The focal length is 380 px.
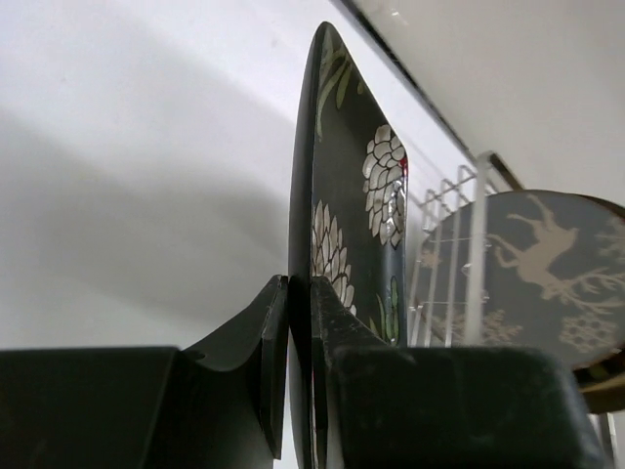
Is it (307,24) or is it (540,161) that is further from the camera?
(540,161)

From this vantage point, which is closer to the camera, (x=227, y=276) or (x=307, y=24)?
(x=227, y=276)

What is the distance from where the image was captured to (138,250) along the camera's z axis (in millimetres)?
248

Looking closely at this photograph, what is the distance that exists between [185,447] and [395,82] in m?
0.601

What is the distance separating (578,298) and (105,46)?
1.463 feet

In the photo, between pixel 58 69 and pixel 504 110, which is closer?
pixel 58 69

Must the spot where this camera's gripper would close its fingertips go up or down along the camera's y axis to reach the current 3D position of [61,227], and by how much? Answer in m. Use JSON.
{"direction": "up", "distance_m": 0.024}

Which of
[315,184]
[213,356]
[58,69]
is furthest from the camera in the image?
[58,69]

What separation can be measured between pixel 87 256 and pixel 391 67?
502mm

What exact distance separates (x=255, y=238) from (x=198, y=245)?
5.3 cm

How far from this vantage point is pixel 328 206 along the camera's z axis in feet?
0.540

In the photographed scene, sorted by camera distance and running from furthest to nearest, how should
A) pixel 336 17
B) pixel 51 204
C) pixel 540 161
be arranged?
pixel 540 161 > pixel 336 17 > pixel 51 204

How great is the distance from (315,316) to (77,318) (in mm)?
178

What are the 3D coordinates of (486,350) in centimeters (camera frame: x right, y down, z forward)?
(1.5, 1.0, 3.4)

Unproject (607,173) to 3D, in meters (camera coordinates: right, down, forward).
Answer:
(0.516, -0.118, 0.666)

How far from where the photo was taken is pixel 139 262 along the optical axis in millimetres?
247

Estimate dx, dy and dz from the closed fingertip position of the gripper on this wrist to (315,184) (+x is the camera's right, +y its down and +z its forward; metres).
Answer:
(0.006, -0.039, 0.006)

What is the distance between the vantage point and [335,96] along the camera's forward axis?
159mm

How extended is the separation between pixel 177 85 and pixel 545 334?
0.384 meters

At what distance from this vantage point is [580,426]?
31 millimetres

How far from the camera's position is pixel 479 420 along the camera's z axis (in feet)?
0.099

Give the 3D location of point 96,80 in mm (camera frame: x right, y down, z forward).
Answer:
(-156, -113, 268)

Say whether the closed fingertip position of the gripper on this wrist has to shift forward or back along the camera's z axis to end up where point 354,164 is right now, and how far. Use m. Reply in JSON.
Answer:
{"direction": "forward", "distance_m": 0.029}

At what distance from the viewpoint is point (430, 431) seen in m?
0.030

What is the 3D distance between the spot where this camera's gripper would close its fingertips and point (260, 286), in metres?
0.169

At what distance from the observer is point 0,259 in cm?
19.9

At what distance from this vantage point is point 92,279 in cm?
22.5
